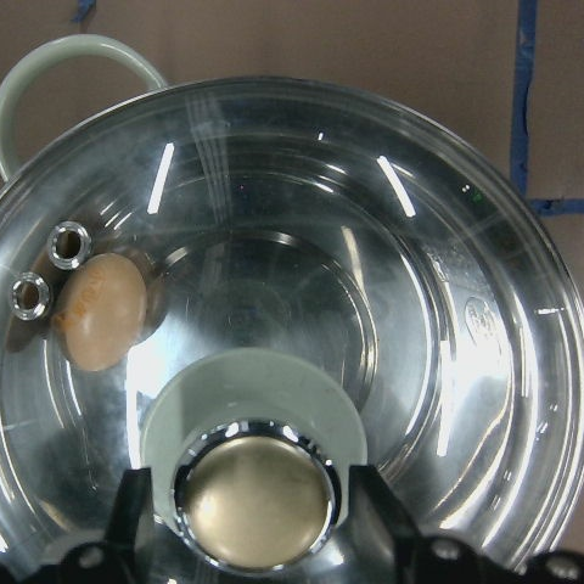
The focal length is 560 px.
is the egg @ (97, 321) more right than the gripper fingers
no
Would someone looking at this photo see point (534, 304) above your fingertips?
Yes.
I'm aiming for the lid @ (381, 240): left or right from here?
Should be right.
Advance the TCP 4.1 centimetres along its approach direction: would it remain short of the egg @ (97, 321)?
yes
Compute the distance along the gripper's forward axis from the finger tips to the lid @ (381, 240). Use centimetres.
Something like 10.2 centimetres.
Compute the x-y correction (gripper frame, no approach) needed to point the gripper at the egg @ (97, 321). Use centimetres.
To center the egg @ (97, 321) on the tool axis, the gripper moves 6.2 centimetres to the left and 3.6 centimetres up.
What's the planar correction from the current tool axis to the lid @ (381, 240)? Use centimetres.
Move 6.7 centimetres to the right and 7.3 centimetres up.
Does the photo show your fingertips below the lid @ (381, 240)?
Yes.
